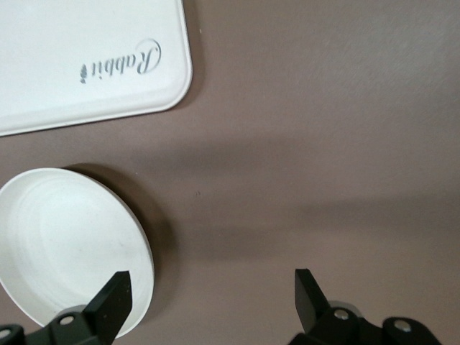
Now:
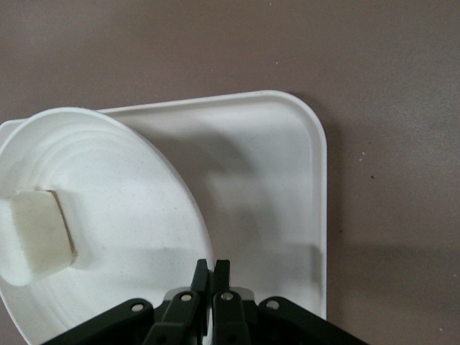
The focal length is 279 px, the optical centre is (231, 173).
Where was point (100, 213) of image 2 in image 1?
out of view
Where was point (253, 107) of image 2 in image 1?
out of view
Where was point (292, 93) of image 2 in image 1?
out of view
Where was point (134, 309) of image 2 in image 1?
on the gripper
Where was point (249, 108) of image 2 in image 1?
out of view
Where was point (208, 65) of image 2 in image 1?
out of view
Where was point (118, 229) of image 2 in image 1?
out of view
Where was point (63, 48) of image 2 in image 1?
out of view
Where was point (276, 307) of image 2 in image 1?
on the gripper
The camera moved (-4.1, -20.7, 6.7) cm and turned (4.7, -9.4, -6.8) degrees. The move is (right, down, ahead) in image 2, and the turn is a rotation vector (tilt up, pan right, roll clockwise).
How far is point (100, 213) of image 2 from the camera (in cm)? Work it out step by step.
Same point in image 1: out of view, so can't triangulate
Depth ≈ 18.7 cm
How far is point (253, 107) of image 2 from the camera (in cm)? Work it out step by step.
Same point in image 1: out of view, so can't triangulate
Depth ≈ 17.1 cm
